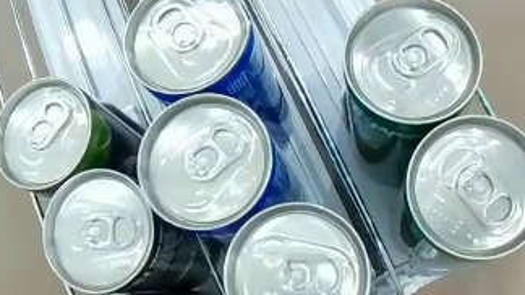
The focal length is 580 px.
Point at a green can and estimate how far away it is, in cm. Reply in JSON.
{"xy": [412, 64], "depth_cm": 20.7}
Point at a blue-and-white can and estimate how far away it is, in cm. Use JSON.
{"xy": [211, 164], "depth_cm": 21.3}
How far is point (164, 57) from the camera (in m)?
0.222
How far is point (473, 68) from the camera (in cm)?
20.6
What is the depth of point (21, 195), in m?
0.377
